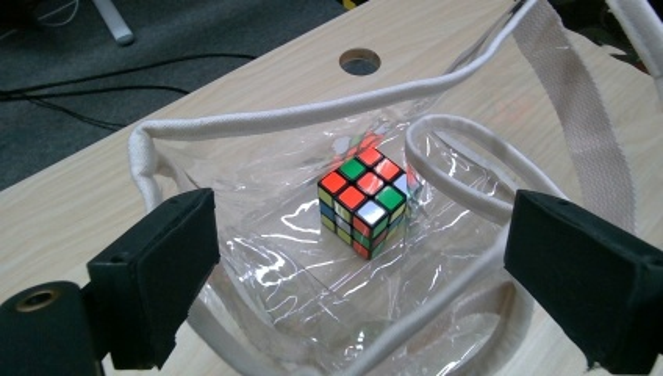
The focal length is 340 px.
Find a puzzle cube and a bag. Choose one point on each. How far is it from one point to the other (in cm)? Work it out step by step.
Puzzle cube: at (361, 190), depth ≈ 25.2 cm
Bag: at (305, 309), depth ≈ 26.2 cm
Offset in the image plane ≈ 10.1 cm
Depth offset = 26.2 - 25.2 = 1.0 cm
Straight-line distance = sqrt(offset in the image plane^2 + depth offset^2) = sqrt(10.1^2 + 1.0^2) = 10.1 cm
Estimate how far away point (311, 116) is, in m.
0.12
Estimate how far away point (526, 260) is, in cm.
8.8
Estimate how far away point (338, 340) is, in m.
0.25
